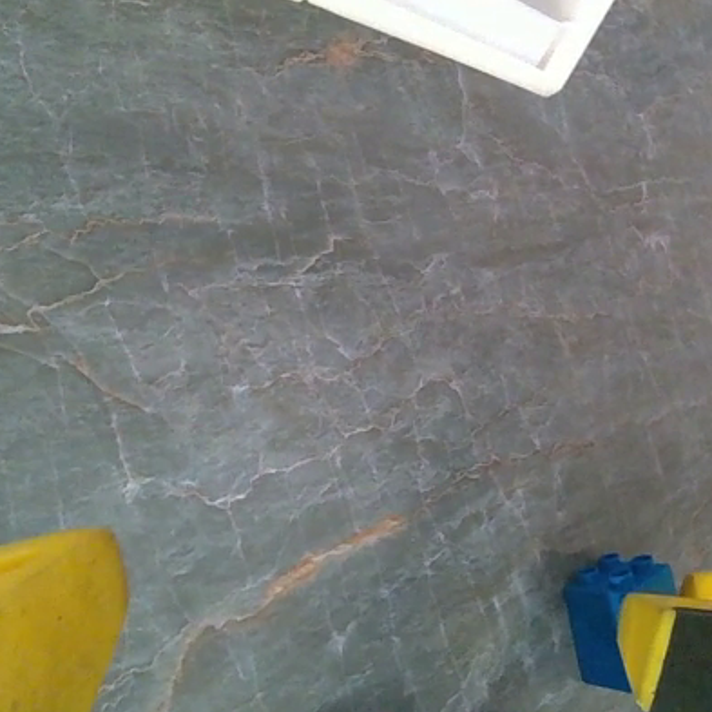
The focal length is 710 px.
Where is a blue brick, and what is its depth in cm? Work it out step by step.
Location: (598, 587)
Edge pixels: (580, 675), (634, 558)
Size in pixels = √((634 − 580)² + (675 − 558)²) = 129 px
True size ≈ 5.0 cm
Distance = focal length × true size / size in pixels = 710 × 5.0 / 129 = 27.5 cm
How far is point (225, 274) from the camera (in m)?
0.21
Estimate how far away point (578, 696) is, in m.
0.28
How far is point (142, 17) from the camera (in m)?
0.21
